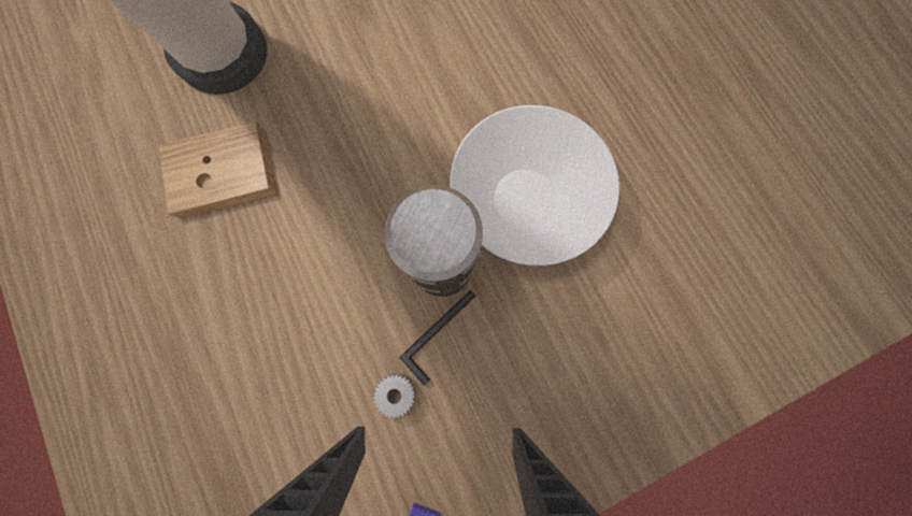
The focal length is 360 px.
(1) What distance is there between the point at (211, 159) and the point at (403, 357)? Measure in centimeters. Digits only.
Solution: 24.7
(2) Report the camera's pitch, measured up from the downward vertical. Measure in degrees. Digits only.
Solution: 10
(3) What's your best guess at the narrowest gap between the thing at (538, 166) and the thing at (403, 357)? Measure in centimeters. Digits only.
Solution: 4.7
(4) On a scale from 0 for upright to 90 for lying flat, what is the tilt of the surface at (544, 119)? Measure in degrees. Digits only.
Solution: 44
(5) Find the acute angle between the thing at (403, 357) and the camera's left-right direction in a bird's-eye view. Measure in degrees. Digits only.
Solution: 43
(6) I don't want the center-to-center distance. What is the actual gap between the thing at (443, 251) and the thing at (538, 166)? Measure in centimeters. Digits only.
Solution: 0.4
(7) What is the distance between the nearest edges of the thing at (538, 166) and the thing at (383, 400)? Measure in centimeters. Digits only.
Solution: 12.2
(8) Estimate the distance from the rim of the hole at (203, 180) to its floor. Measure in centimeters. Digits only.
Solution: 0.7
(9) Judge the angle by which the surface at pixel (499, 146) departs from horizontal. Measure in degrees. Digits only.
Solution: 46
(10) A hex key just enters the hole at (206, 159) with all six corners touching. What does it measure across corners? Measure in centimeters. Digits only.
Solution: 0.8
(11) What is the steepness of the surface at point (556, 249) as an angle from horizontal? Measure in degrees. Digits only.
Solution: 46
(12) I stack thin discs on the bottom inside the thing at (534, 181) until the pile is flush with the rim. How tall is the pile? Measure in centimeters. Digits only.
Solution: 4.0
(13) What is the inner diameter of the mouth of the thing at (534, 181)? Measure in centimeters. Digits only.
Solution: 13.4
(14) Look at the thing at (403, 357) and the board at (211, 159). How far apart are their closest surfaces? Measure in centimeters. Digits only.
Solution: 18.7
